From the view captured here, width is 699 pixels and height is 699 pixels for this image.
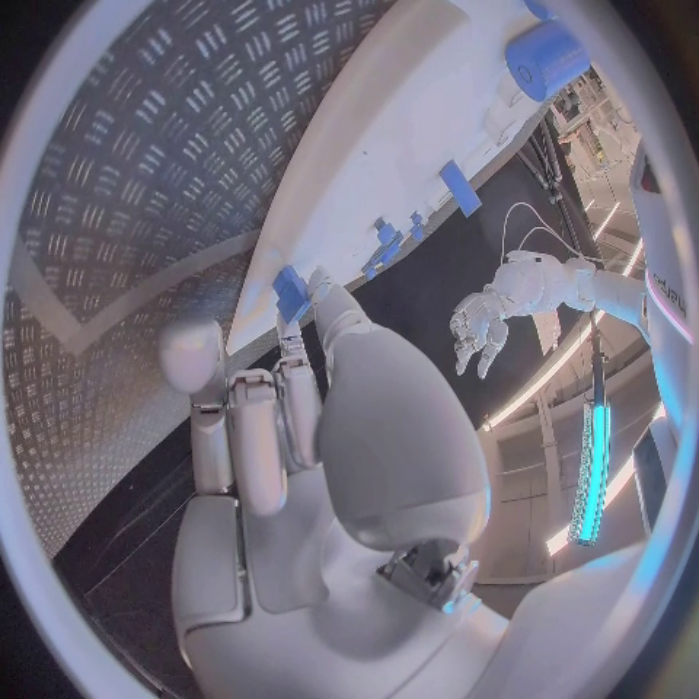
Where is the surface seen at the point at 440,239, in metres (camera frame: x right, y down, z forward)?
(0.425, -0.383, 0.746)

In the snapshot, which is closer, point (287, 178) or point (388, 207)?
point (287, 178)

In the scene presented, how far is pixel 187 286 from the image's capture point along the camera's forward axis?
70 millimetres

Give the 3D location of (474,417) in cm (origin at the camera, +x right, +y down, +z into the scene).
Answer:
(86.9, 36.3, 110.5)

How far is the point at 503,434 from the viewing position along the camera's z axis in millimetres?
2190

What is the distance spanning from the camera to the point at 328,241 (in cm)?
10.2

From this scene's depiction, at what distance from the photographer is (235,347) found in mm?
164

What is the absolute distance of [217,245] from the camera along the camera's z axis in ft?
0.23

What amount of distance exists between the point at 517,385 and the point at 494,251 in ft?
2.62

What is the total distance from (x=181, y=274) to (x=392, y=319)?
1.05 metres

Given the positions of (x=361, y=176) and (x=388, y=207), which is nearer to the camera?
(x=361, y=176)

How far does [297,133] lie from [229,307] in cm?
9.3

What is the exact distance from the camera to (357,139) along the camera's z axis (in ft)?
0.17

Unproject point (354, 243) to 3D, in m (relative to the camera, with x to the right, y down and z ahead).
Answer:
(0.008, -0.061, 0.135)

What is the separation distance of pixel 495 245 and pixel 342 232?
88.9 cm

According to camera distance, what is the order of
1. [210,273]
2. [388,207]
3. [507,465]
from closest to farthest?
[210,273], [388,207], [507,465]

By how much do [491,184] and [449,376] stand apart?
842 millimetres

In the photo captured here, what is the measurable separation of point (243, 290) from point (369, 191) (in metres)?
0.08

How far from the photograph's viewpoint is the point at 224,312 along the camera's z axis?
114mm

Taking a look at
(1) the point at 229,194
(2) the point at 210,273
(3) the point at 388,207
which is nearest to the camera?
(1) the point at 229,194

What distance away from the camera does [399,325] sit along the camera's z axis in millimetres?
1035

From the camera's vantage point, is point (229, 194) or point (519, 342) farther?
point (519, 342)

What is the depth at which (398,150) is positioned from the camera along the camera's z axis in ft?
0.22
